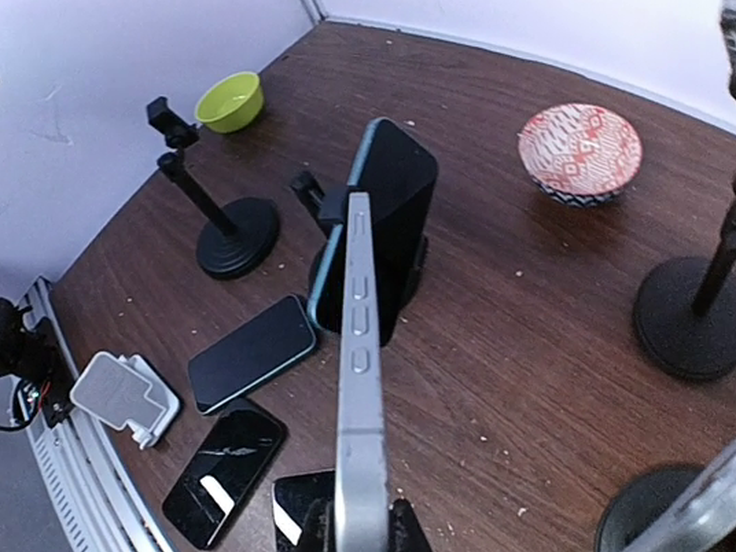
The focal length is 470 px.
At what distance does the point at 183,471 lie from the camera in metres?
0.405

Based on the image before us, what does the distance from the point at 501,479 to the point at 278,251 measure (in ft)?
1.107

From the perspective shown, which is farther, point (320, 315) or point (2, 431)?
point (2, 431)

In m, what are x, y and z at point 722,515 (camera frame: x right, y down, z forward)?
(0.078, 0.052, 0.072)

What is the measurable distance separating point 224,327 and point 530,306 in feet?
1.037

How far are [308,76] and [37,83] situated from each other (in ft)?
1.438

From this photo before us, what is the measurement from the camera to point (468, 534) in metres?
0.312

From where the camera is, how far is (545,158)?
0.441 metres

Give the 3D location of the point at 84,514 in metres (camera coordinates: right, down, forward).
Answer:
(-0.323, 0.276, 0.418)

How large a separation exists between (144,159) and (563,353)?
73.3cm

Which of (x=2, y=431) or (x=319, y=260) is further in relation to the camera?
(x=2, y=431)

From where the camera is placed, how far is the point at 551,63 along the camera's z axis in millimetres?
541

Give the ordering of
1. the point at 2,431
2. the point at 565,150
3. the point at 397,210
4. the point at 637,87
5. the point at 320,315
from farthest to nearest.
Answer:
the point at 2,431 → the point at 637,87 → the point at 565,150 → the point at 397,210 → the point at 320,315

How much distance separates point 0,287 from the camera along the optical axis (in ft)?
2.096

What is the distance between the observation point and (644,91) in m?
0.472

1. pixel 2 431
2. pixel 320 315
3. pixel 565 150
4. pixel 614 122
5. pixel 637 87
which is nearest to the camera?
pixel 320 315

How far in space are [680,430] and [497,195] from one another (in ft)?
0.934

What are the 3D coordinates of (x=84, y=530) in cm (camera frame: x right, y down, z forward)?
(-31.9, 29.2, 40.6)

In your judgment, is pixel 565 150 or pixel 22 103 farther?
pixel 22 103

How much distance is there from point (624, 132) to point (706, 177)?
0.109 meters

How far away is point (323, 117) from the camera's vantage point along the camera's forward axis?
622 millimetres

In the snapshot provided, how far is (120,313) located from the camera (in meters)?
0.561

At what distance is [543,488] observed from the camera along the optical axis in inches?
12.30
